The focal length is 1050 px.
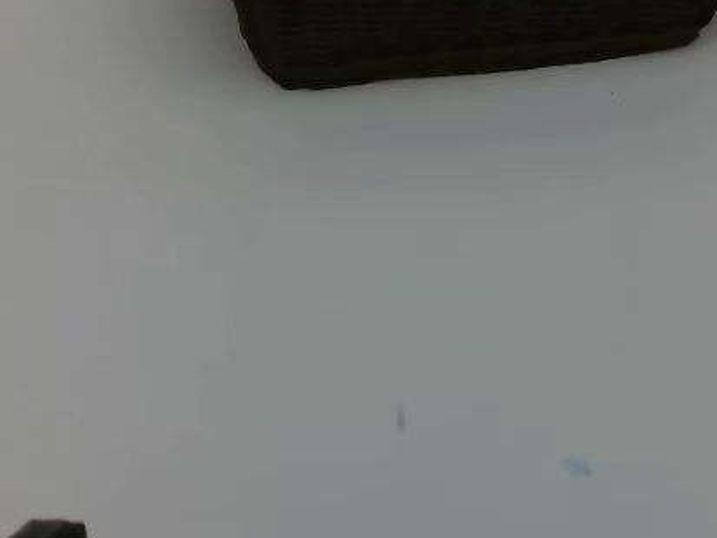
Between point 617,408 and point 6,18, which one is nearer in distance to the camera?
point 617,408

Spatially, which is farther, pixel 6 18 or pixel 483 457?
pixel 6 18

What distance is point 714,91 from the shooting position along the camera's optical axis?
0.51 m

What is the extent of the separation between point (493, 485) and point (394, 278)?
101 mm

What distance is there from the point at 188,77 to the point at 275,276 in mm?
134

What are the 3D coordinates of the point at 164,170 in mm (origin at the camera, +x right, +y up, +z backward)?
(-86, 44, -474)

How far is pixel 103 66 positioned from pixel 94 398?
192mm

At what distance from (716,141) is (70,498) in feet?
1.05

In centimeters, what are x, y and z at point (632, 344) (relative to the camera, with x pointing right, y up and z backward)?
(10.8, -3.0, -40.9)

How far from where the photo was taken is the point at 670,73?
20.30 inches

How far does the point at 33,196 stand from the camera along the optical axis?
0.46 metres

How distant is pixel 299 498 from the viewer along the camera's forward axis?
1.204ft

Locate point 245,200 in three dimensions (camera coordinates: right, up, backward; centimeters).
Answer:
(-4.9, 3.0, -46.2)

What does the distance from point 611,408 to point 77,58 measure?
0.31 meters

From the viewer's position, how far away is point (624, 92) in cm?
50.6

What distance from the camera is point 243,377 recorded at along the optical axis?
1.314 ft

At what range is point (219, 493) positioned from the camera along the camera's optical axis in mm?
369

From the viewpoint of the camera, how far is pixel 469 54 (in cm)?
50.0

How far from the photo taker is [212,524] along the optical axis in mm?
361

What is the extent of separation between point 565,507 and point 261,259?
161mm
